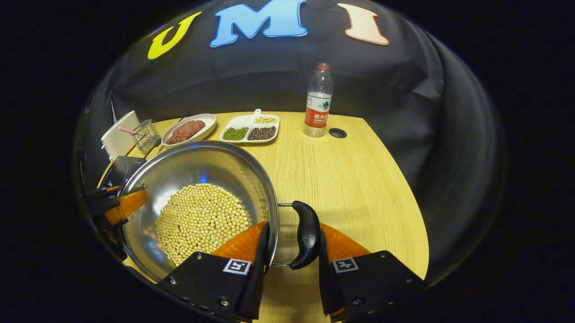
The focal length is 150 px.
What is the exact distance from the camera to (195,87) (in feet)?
1.37

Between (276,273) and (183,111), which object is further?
(183,111)

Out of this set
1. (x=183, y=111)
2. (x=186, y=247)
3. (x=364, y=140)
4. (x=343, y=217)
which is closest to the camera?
(x=186, y=247)

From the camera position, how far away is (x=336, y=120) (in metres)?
0.46

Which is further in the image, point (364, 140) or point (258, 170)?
point (364, 140)

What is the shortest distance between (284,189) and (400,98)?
0.56 m

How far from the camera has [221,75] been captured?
391mm

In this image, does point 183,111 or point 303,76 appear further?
point 183,111

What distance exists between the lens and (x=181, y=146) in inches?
8.03

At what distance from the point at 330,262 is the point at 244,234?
0.08 meters

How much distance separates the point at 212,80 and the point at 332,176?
55.7 centimetres

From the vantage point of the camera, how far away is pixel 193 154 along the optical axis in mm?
210

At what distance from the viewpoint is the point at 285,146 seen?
348 mm

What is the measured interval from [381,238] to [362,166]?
0.18 meters

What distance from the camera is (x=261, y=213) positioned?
0.17 meters

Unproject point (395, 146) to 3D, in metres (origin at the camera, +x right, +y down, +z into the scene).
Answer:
(0.472, -0.092, 0.502)

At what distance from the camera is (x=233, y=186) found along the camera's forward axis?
0.686 feet

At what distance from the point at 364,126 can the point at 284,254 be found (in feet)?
1.58

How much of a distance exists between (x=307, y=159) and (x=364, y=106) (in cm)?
36.3

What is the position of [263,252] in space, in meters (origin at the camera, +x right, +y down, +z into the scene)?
(-0.018, 0.072, 0.085)

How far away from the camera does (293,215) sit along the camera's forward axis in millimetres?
211

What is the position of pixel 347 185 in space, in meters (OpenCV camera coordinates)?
(0.111, 0.045, 0.254)

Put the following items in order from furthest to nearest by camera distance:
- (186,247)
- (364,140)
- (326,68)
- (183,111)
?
(183,111) → (364,140) → (326,68) → (186,247)
